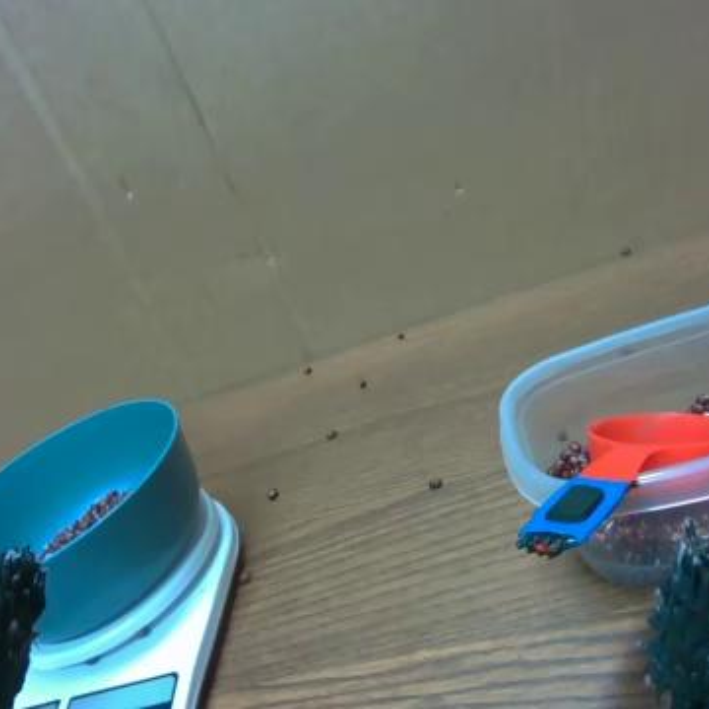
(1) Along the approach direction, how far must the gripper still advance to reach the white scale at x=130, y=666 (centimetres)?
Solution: 16.7 centimetres
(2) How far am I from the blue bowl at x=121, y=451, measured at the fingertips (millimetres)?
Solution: 401 millimetres
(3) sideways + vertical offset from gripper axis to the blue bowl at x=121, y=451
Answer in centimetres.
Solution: Left 17.0 centimetres, then down 18.4 centimetres
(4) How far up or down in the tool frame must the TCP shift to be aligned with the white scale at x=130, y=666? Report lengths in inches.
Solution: Down 8.8 inches
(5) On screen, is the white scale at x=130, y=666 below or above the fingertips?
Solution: Below
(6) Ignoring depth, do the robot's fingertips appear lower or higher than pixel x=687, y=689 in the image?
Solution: Higher
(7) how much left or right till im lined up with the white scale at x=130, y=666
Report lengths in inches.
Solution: Left 4.8 inches
